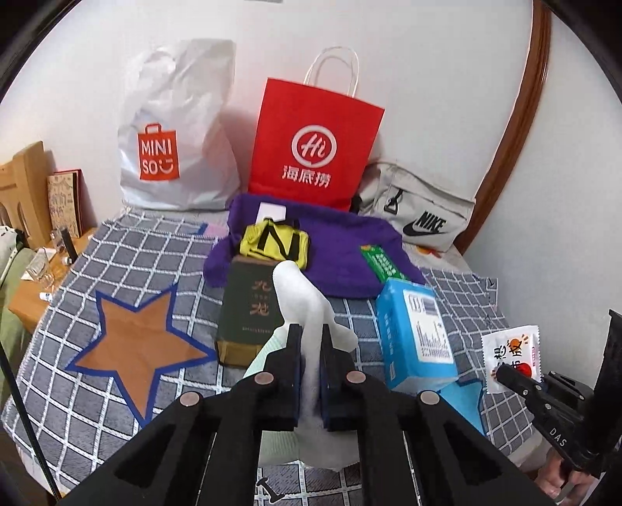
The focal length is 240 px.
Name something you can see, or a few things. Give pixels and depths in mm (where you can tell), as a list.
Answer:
- blue tissue pack (414,331): 276 mm
- grey checked bedspread (128,273): 283 mm
- mint-green cuff (272,346)

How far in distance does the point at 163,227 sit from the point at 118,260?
106mm

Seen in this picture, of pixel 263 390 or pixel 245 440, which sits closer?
pixel 245 440

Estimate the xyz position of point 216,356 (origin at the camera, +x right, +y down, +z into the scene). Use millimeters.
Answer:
(-102, 97, 244)

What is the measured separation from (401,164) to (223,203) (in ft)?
1.28

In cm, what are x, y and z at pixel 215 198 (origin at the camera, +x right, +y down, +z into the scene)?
(-17.4, -13.8, 41.7)

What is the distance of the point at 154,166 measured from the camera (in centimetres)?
31.6

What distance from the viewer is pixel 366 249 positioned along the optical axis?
0.47 meters

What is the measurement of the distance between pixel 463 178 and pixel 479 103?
0.26 metres

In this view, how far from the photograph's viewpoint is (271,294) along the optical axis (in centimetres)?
25.6

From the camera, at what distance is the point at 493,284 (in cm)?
55.2

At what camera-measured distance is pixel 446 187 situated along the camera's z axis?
0.52 m

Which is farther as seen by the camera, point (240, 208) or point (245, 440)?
point (240, 208)

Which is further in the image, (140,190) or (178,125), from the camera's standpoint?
(140,190)

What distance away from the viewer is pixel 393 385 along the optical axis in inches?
10.01

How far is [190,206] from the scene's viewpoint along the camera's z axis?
0.40 metres

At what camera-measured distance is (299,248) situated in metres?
0.37

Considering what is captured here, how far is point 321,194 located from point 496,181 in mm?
615
